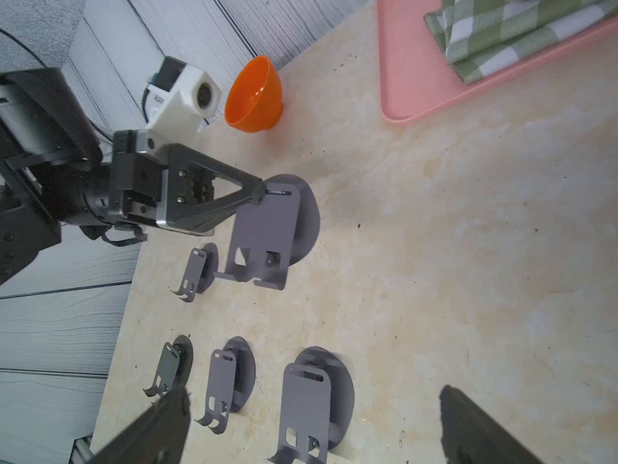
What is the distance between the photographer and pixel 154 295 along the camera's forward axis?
0.556 m

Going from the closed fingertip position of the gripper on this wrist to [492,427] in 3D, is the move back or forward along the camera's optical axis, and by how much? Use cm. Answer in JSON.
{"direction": "back", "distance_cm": 2.5}

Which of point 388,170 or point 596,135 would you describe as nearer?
point 596,135

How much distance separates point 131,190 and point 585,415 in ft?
1.046

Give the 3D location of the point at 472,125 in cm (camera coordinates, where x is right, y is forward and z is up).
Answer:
(14.8, 23.6, 8.9)

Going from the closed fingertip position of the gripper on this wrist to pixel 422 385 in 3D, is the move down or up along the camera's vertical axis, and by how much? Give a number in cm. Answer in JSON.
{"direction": "down", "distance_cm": 5.9}

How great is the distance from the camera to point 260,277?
7.99 inches

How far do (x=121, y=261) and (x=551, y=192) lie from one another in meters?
0.871

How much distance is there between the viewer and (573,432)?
0.473 ft

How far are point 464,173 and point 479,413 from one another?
202 mm

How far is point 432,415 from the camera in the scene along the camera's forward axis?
18.9 cm

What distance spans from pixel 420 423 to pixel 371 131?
274mm

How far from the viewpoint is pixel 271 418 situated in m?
0.281

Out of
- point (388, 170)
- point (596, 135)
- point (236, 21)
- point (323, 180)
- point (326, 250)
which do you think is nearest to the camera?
point (596, 135)

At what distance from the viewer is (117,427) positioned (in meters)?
0.502

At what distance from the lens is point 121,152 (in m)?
0.192

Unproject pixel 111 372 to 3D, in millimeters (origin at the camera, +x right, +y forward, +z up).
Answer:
(-451, 589, -300)

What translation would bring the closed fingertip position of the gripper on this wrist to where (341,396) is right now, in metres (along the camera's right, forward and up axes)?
(0.028, 0.145, -0.089)

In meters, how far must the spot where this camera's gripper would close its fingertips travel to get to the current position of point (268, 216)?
0.143

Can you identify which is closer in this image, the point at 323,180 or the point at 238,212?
the point at 238,212

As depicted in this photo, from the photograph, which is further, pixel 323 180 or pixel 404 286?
pixel 323 180

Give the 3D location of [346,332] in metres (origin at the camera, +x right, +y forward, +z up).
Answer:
(0.038, 0.254, -0.094)

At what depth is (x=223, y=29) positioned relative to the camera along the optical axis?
474 mm

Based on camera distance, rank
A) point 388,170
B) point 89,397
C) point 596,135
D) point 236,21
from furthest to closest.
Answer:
1. point 89,397
2. point 236,21
3. point 388,170
4. point 596,135

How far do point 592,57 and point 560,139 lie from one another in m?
0.058

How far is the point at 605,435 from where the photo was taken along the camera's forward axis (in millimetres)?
136

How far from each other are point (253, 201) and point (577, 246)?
232mm
